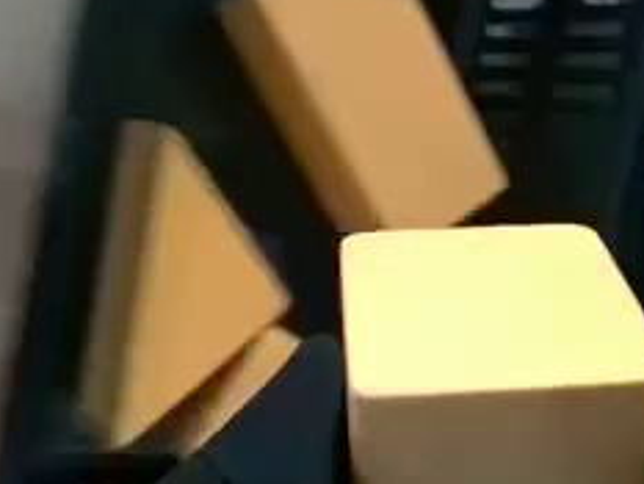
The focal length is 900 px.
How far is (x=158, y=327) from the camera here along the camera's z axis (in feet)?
0.53

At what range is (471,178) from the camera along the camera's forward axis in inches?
7.57

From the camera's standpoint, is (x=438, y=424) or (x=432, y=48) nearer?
(x=438, y=424)

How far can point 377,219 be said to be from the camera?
0.19 m

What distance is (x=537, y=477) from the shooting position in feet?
0.27

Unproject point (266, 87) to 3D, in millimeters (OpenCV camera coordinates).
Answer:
(-11, -33, 192)

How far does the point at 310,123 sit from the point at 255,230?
3.1 cm

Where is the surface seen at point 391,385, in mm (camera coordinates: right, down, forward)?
(6, 13, 79)

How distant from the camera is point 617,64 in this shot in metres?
0.19

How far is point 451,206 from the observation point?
191mm

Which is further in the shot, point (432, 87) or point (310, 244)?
point (310, 244)

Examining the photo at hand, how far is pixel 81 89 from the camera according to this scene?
0.14 meters

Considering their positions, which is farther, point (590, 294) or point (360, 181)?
point (360, 181)

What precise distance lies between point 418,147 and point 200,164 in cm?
4.8

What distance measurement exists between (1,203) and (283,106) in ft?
0.20

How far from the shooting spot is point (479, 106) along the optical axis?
217mm

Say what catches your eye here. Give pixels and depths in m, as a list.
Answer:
- orange cube (493, 388): 0.078 m
